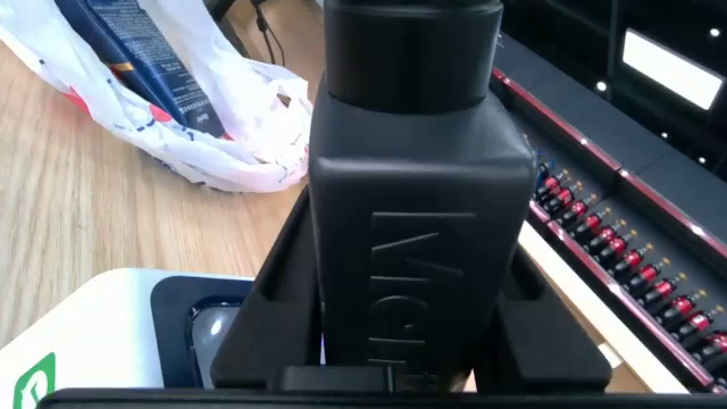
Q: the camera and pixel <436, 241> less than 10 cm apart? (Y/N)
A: Y
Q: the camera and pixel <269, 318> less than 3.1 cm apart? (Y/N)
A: N
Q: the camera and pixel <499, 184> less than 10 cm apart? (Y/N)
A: Y
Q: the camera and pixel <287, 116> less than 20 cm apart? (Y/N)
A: N
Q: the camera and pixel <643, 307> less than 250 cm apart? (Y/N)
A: Y
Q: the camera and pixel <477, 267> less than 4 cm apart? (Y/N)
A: N
